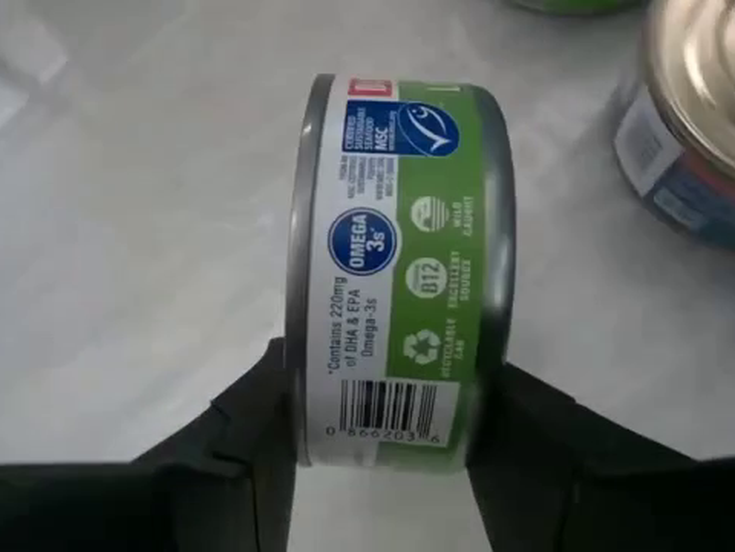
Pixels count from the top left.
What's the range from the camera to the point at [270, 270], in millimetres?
171 millimetres
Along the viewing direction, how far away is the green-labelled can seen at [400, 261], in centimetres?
7.1 centimetres
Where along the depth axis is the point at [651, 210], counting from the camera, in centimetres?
14.9 centimetres
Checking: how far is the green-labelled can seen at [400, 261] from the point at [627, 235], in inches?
4.2 inches
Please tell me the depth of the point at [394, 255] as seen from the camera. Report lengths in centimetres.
7.1 centimetres
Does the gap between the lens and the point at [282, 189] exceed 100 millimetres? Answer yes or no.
Yes
